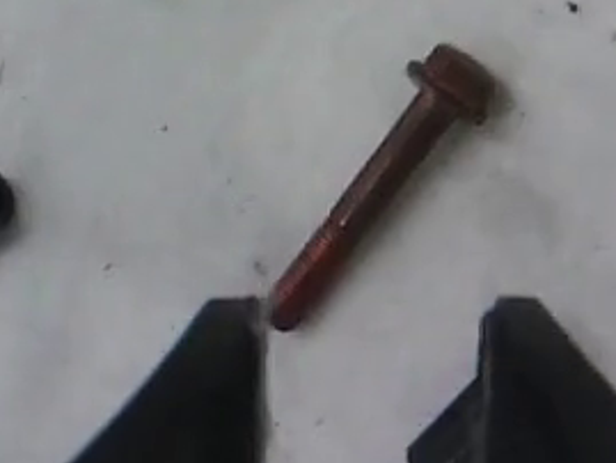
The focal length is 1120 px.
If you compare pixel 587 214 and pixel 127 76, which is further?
pixel 127 76

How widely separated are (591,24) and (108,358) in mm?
145

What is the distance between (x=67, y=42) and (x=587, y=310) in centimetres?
16.0

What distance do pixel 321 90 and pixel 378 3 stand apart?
0.081 feet

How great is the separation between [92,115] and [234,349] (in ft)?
0.671

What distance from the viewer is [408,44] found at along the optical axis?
9.89 inches

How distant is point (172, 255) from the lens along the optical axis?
0.922 feet

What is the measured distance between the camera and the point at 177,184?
0.282m

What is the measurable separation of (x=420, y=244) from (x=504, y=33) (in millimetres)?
50

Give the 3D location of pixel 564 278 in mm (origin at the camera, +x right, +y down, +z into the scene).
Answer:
(52, 10, 230)

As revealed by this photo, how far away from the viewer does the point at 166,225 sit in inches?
11.14

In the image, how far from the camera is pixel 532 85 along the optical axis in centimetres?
23.5

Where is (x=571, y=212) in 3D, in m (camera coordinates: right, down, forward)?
(0.054, -0.004, 0.230)

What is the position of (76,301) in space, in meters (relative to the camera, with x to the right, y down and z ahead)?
(-0.059, 0.017, 0.296)

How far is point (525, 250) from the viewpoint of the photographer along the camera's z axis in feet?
0.769

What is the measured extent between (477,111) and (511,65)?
1.4 centimetres

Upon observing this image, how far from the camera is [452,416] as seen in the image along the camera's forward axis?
0.750ft

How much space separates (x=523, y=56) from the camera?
237 millimetres

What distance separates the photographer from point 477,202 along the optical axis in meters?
0.240

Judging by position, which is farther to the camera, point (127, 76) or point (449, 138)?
point (127, 76)
